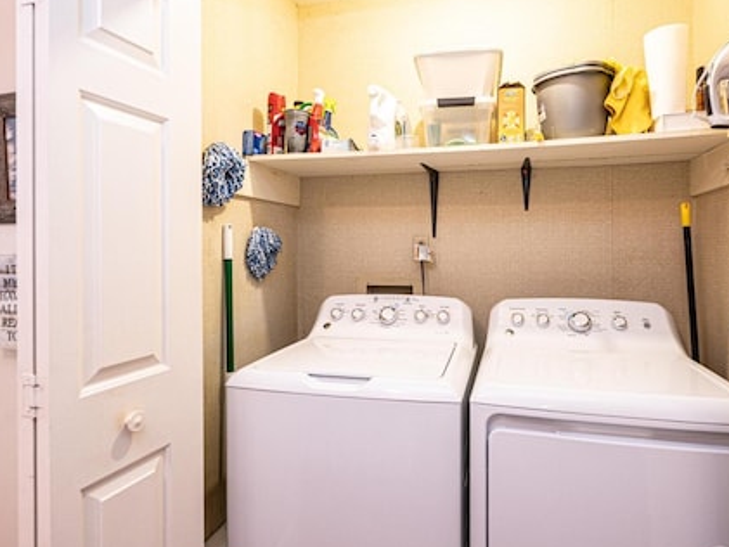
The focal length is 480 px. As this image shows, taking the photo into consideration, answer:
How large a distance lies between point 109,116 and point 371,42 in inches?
58.7

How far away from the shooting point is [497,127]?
1.76 metres

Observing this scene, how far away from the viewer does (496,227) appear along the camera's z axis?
2049 millimetres

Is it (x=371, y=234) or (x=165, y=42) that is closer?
(x=165, y=42)

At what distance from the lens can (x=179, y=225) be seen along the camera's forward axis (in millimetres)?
1278

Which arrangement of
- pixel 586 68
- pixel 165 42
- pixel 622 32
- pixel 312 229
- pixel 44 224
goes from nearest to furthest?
pixel 44 224, pixel 165 42, pixel 586 68, pixel 622 32, pixel 312 229

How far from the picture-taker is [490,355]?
5.12ft

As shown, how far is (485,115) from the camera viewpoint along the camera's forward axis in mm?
1728

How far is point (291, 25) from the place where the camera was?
7.47 ft

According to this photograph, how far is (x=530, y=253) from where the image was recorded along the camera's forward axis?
2.01 meters

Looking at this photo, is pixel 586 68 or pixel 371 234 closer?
pixel 586 68

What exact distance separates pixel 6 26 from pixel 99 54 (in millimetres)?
532

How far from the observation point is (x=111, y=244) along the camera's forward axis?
1.07 m

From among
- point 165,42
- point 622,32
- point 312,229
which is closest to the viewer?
point 165,42

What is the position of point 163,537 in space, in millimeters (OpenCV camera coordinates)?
(-496, 659, 1293)

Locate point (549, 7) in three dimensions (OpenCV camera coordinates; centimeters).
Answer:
(80, -115, 192)

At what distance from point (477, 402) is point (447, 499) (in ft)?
0.89

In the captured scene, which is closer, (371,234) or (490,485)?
(490,485)

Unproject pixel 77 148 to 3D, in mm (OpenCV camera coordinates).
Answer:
(-554, -248, 973)

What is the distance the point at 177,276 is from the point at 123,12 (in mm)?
618

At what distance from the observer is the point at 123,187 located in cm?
110

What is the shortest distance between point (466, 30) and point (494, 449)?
176cm

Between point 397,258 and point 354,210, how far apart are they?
1.03 feet
